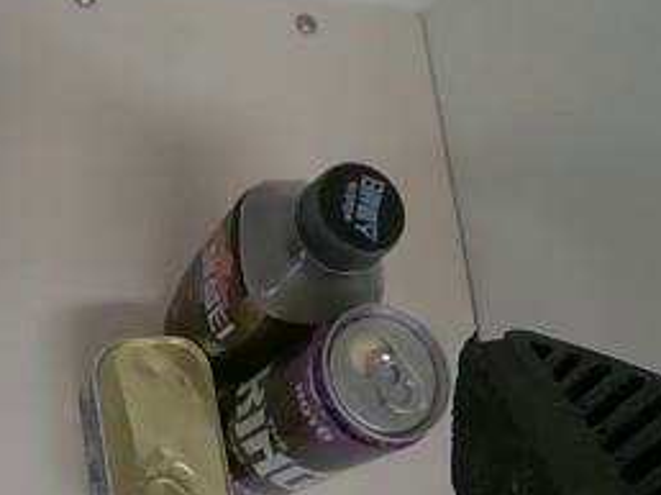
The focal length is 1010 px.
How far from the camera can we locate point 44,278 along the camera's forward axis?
1.633 feet

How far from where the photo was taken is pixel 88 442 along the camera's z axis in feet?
1.52

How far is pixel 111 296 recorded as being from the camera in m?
0.51

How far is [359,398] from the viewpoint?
379mm

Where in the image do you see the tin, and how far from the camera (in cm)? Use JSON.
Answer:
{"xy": [162, 450], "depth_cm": 44.1}

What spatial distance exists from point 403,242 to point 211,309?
0.19 m

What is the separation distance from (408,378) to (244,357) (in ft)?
0.28

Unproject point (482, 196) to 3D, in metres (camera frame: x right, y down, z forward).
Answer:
(0.087, -0.029, 0.613)

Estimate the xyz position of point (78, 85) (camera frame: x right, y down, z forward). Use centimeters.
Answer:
(-14.0, -8.9, 54.9)

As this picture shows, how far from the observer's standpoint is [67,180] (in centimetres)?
52.5

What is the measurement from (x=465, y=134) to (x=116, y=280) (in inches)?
9.42

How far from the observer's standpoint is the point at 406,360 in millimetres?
392

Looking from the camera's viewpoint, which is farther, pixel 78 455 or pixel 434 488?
pixel 434 488

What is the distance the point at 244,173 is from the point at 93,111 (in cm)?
9.2

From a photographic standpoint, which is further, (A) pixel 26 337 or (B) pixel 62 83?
(B) pixel 62 83

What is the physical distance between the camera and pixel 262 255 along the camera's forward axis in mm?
412

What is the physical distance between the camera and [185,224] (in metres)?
0.55
